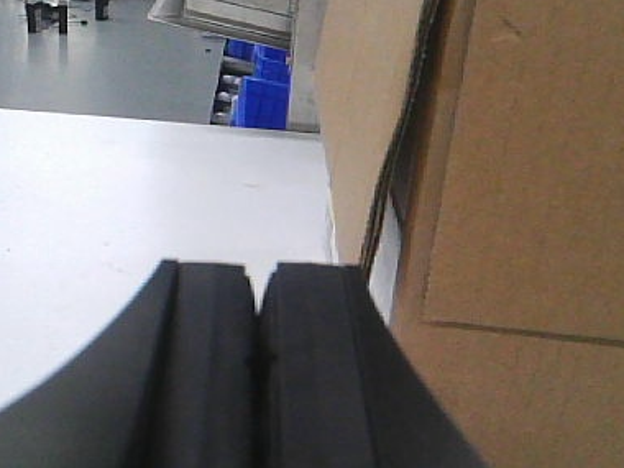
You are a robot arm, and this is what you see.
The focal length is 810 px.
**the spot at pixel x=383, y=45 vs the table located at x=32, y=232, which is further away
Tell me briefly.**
That's the table located at x=32, y=232.

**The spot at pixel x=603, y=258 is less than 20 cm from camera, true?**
no

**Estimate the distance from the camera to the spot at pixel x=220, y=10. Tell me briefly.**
Depth: 74.0 cm.

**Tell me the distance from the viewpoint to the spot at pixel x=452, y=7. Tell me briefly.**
The spot at pixel x=452, y=7 sits about 21.7 cm away.

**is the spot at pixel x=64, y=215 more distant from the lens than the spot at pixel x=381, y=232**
yes

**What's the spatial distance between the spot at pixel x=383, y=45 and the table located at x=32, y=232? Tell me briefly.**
About 34.2 cm, straight-line.

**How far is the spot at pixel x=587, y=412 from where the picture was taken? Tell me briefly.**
Its depth is about 27.4 cm.

